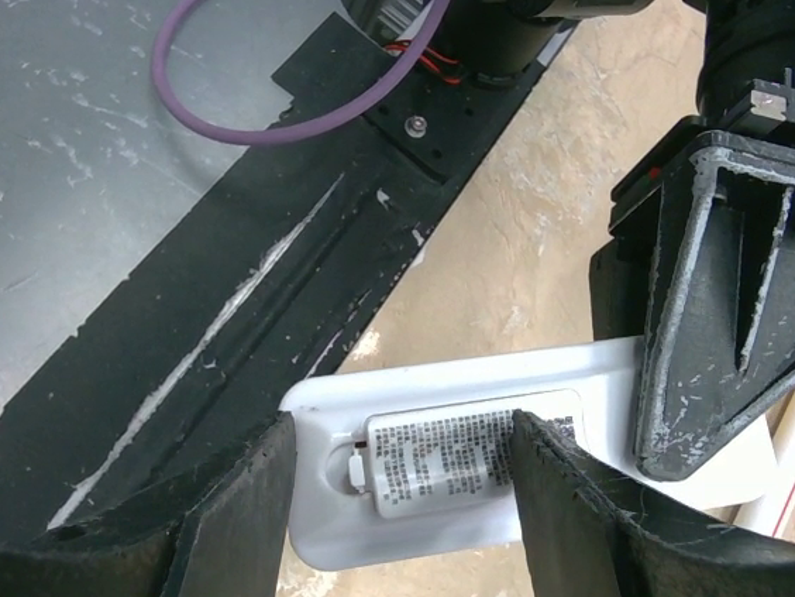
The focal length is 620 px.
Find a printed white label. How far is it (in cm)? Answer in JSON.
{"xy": [439, 457], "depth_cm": 15.0}
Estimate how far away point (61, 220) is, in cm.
29.1
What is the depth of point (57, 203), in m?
0.292
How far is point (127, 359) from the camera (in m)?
0.287
